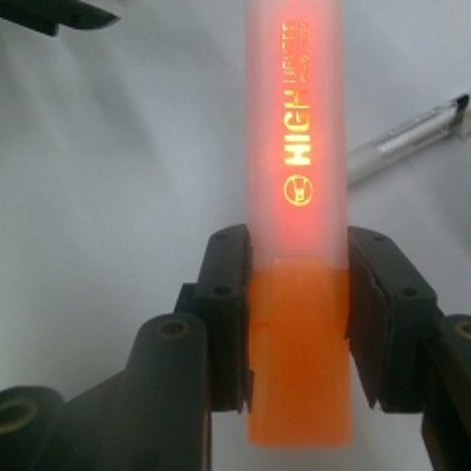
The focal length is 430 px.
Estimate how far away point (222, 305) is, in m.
0.068
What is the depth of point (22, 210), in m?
0.182
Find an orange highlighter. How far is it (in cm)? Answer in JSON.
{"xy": [299, 295], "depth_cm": 8.1}
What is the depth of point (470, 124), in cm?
16.8
